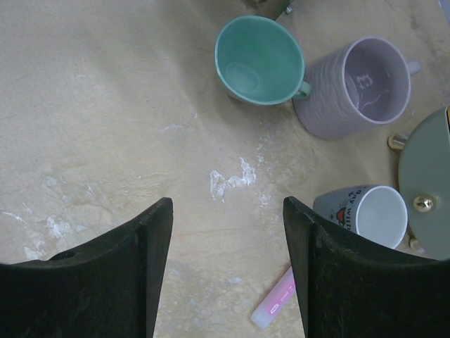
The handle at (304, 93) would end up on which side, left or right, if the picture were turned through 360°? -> right
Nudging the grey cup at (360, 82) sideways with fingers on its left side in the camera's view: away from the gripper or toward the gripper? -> away from the gripper
